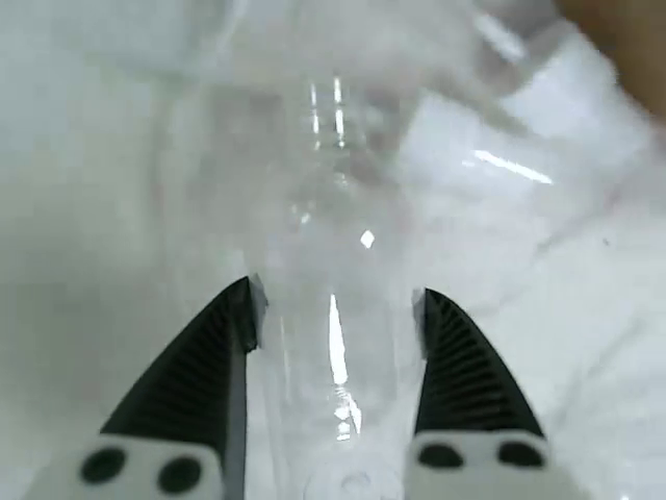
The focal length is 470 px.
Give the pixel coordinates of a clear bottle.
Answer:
(334, 260)

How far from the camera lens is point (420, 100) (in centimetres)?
13.8

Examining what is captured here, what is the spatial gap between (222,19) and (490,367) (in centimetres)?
12.1

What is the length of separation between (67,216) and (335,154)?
0.292 feet

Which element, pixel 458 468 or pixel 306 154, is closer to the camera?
pixel 458 468

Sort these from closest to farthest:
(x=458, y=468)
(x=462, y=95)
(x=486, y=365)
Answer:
1. (x=458, y=468)
2. (x=486, y=365)
3. (x=462, y=95)

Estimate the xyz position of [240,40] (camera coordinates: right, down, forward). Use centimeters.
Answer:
(-2.6, -6.0, 14.1)

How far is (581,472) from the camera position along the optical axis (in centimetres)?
16.1

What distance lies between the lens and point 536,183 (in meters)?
0.144

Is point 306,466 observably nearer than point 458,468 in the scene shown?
No

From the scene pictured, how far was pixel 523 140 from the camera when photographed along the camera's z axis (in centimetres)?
13.9

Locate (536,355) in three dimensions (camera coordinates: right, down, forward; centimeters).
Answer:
(6.8, 3.7, 15.5)

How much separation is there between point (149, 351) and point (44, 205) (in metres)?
0.058

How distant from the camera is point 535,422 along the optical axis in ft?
0.277

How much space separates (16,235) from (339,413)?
122 mm

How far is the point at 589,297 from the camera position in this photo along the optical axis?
0.150 metres

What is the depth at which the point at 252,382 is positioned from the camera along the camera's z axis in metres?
0.161

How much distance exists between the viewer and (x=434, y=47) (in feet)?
0.454
